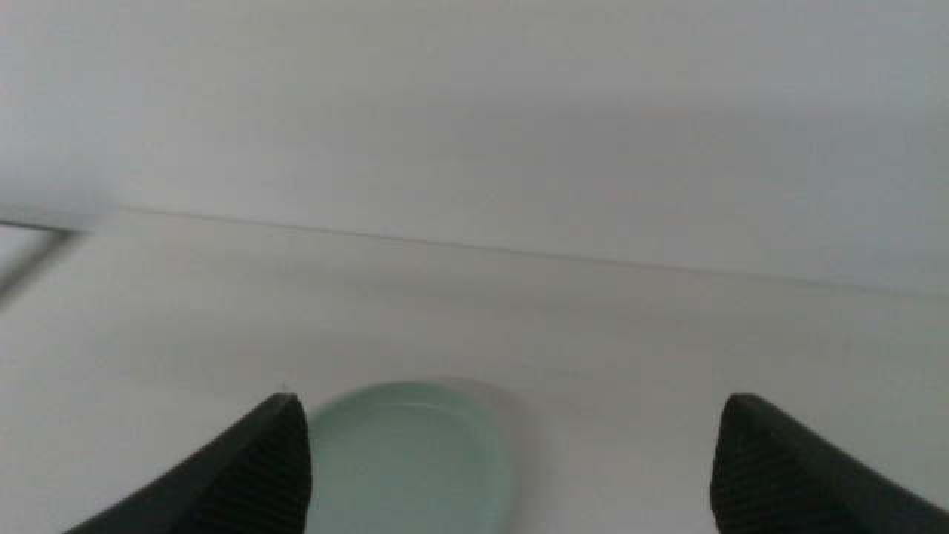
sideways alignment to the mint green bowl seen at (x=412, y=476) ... Left: 2.1 inches.
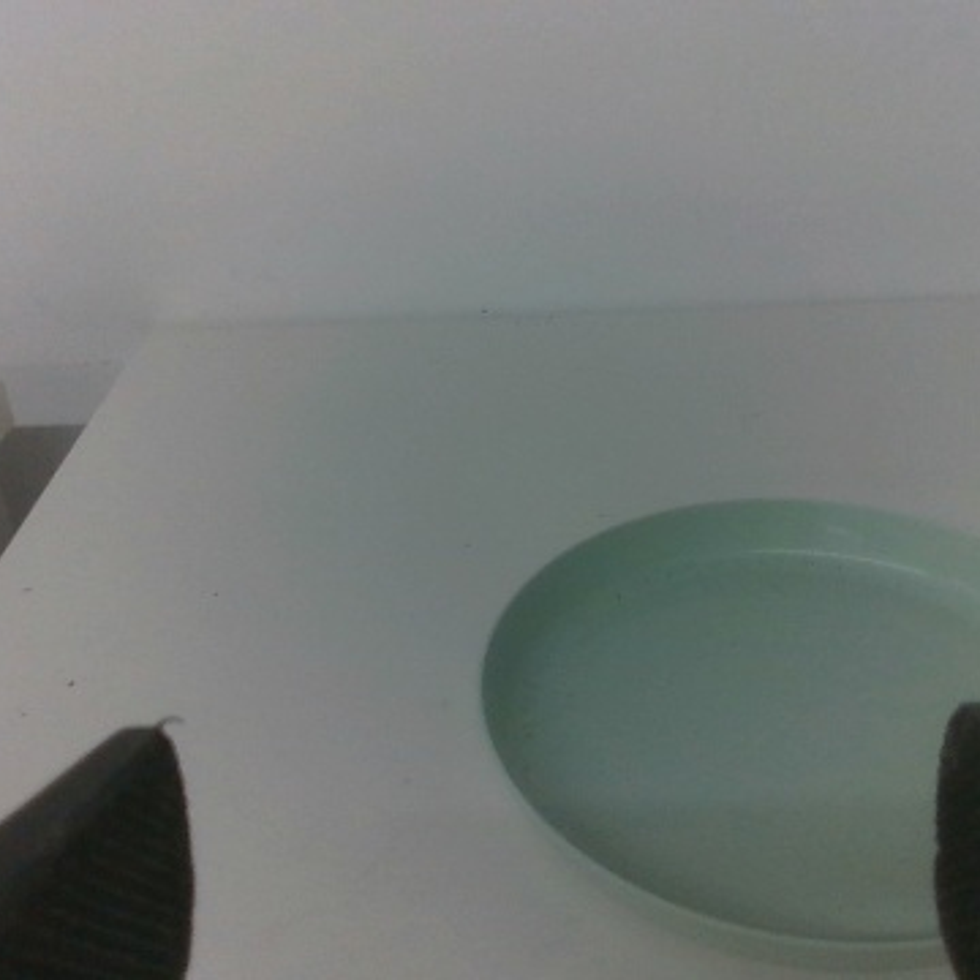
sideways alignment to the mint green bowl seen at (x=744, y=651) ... Right: 2.7 inches.
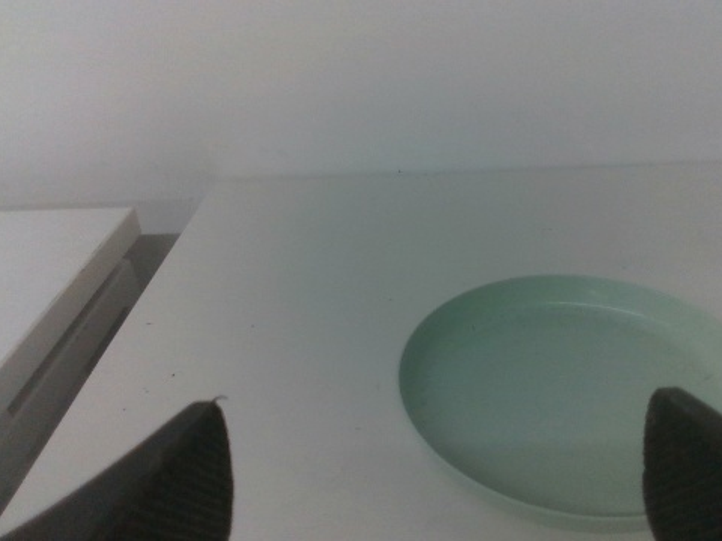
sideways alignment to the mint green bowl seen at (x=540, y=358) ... Right: 2.7 inches.
